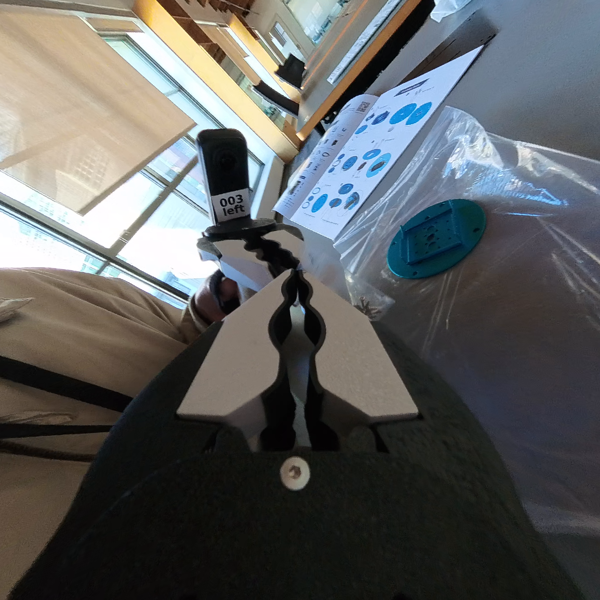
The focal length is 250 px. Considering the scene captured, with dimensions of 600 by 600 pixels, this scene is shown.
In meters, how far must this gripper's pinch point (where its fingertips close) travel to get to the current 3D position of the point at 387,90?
0.53

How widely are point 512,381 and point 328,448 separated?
0.412 feet

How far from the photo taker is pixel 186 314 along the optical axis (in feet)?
1.18

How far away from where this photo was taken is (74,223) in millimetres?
1763

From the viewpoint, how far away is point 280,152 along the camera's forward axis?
4.51 m

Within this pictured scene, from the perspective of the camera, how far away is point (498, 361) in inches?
5.35

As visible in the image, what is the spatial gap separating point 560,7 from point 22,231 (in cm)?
239.8

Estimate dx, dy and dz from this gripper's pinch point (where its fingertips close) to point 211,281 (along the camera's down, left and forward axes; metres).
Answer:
(-0.005, 0.096, 0.121)

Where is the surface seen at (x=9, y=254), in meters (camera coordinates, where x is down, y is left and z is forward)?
(-0.268, 1.705, 1.476)

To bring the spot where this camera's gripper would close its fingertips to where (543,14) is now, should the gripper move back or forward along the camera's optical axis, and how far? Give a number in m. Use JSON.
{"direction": "forward", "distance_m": 0.100}

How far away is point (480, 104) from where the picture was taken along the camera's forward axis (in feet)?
0.84

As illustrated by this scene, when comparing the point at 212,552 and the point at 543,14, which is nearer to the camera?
the point at 212,552

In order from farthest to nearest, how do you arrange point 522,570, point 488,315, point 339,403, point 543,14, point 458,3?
point 458,3
point 543,14
point 488,315
point 339,403
point 522,570

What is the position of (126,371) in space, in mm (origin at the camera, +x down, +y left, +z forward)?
(77, 187, 271)

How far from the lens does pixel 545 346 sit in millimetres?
125

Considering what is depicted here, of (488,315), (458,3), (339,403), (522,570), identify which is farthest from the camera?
(458,3)

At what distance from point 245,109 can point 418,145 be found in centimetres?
482.5

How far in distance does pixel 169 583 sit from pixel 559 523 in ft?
0.45

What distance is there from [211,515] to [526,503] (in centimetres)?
13.3

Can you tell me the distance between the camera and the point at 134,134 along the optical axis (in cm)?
232.6

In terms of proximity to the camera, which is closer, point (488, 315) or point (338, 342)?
point (338, 342)

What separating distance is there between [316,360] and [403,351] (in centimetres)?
2.9

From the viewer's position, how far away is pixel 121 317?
30.5cm

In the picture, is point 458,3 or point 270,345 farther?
point 458,3

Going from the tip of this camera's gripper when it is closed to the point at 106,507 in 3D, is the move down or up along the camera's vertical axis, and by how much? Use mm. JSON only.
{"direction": "down", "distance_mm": 55}

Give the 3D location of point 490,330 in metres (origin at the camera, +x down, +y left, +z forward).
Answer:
(0.018, -0.111, 0.147)

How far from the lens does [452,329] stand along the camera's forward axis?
16.4 centimetres
